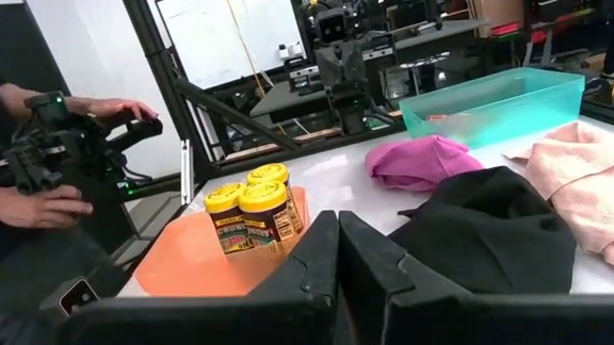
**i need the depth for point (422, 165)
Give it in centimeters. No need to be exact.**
About 43 centimeters from the camera.

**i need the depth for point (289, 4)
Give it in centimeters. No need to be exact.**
About 294 centimeters from the camera.

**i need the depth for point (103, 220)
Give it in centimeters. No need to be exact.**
About 261 centimeters from the camera.

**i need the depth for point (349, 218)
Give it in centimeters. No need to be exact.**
About 10 centimeters from the camera.

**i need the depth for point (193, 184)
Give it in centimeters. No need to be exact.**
About 80 centimeters from the camera.

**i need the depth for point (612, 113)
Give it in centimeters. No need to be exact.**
About 52 centimeters from the camera.

